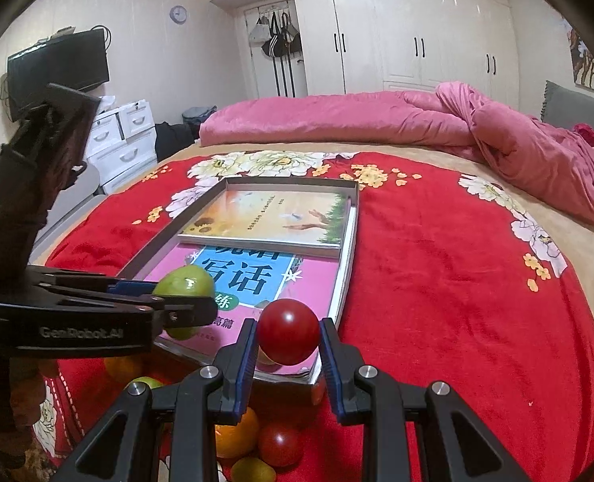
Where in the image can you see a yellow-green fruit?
(253, 475)

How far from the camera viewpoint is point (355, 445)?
0.349ft

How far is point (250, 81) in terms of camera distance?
2.91 meters

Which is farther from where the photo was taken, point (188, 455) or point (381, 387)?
point (381, 387)

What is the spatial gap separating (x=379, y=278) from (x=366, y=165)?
30.0 cm

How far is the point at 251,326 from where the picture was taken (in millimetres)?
106

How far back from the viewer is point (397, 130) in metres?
0.61

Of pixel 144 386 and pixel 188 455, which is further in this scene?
pixel 144 386

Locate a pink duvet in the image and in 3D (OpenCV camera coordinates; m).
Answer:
[332, 115], at (0.111, -0.387, 0.676)

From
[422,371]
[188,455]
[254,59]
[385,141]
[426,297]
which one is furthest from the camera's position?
[254,59]

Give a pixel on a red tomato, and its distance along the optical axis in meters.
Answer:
(279,443), 0.103 meters

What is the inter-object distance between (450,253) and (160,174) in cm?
65.6

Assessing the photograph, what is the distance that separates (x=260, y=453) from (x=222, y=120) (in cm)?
92.0

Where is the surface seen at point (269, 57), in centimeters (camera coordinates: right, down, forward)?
(-34.9, -254.5, 264.9)

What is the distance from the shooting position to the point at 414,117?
59.8 cm

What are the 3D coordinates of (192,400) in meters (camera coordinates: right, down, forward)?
(-0.032, 0.048, 0.058)

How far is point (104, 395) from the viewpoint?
13.1 cm

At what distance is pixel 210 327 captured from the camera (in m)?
0.19

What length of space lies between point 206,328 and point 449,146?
2.539 feet

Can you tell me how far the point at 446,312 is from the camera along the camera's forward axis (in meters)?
0.18
